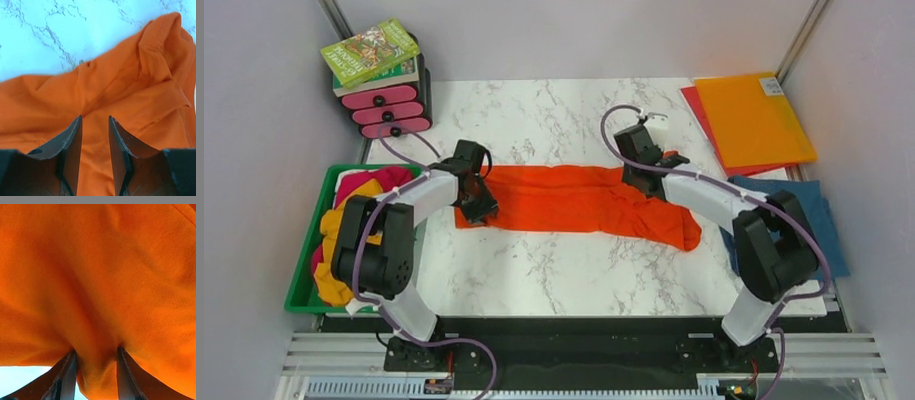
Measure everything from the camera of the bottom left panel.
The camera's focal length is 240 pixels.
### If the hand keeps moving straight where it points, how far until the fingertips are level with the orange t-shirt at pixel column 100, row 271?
16 mm.

